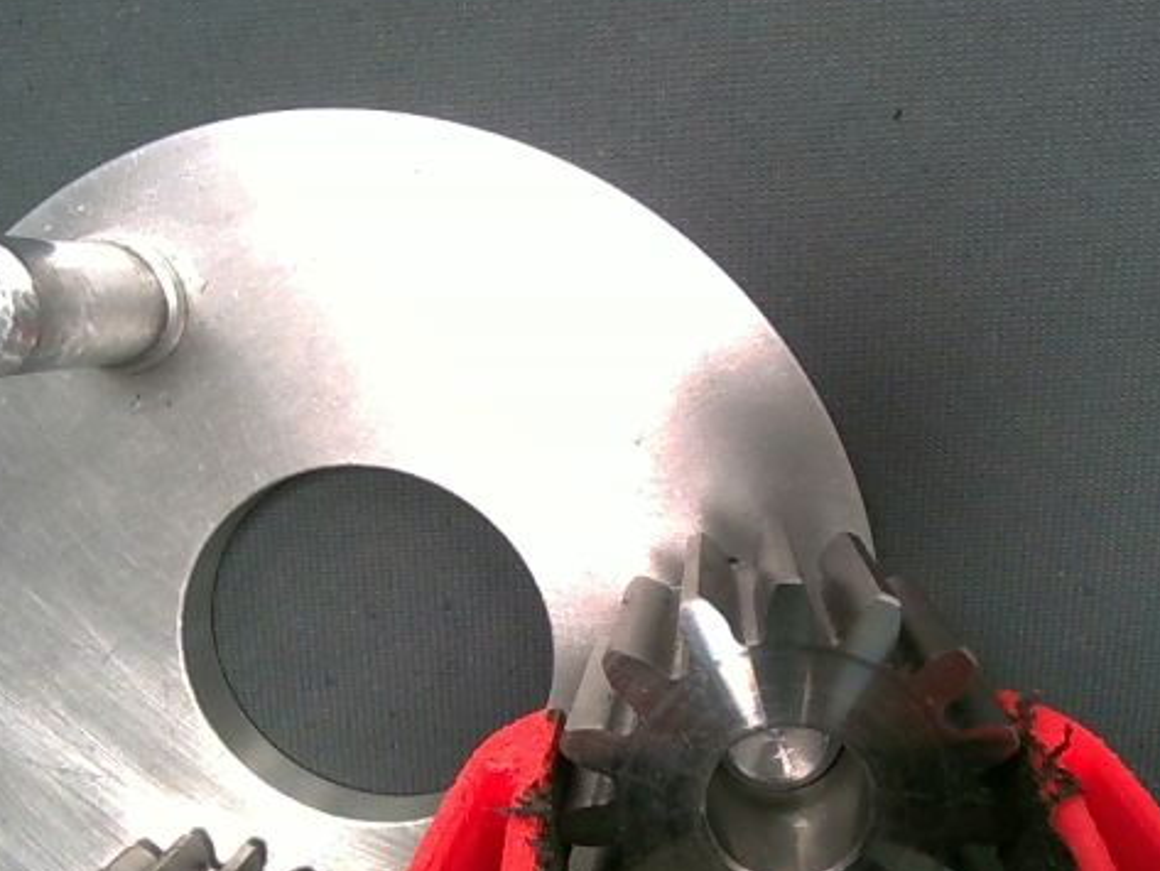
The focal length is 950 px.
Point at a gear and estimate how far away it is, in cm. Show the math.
Position in the image: (790, 798)
Edges: (589, 770), (984, 770)
Size in the image = 984 - 589 = 395 px
Actual size ≈ 3.5 cm
Distance = focal length × actual size / size in the image = 950 × 3.5 / 395 = 8.4 cm
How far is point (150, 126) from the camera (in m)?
0.117
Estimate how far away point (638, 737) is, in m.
0.082
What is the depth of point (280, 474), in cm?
12.0
